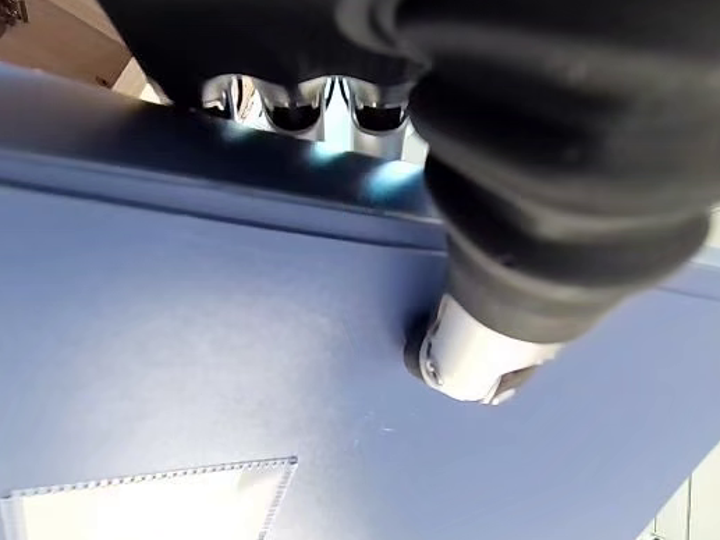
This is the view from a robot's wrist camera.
- What's the spatial distance between the spot at (574, 517) and the spot at (167, 50)? Give it in inches.
- Roughly 8.9 inches in a straight line.
- What's the spatial distance between the spot at (304, 86) and the spot at (171, 11)? Give it in inches.
- Roughly 1.1 inches in a straight line.
- What's the spatial distance between the spot at (307, 162) and the spot at (440, 510)? Give it in inches.
- Roughly 5.3 inches in a straight line.
- How much extra depth does the spot at (440, 510) have over the spot at (307, 162)? Give it in inches.
- The gap is 2.3 inches.
- Camera-to-spot at (265, 220) range? Give it in inches.
- Roughly 3.2 inches from the viewpoint.
- Say the depth of the spot at (304, 86). Give it in inches.
- Depth: 3.4 inches.
- Camera-to-spot at (574, 517) range? Give it in inches.
- Somewhere near 7.3 inches.
- What depth would a depth sensor at the camera report for the spot at (171, 11)? Give it in inches.
- Estimated at 2.5 inches.
